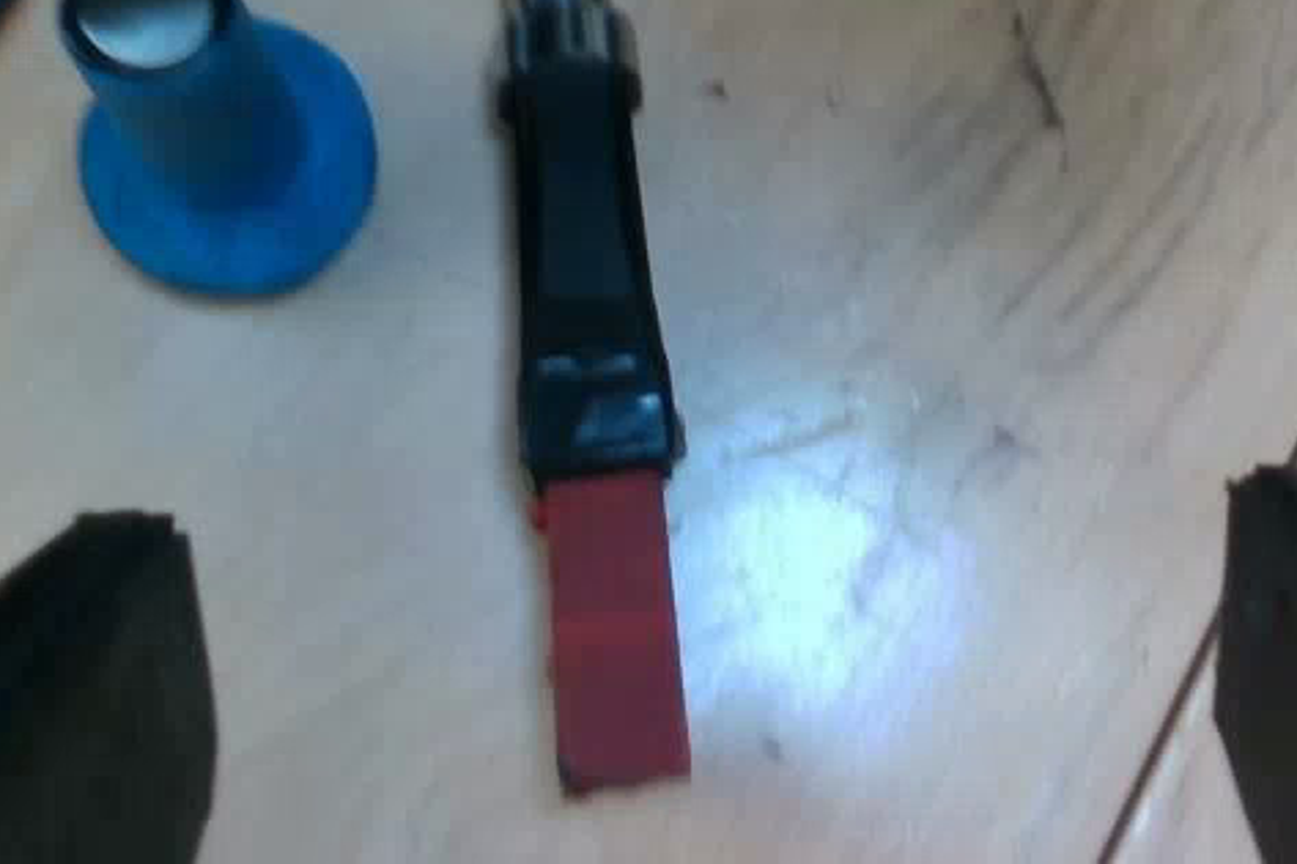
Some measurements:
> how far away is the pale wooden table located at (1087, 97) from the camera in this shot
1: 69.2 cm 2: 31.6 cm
2
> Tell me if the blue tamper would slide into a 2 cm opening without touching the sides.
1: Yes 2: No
2
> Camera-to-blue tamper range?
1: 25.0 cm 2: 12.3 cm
1
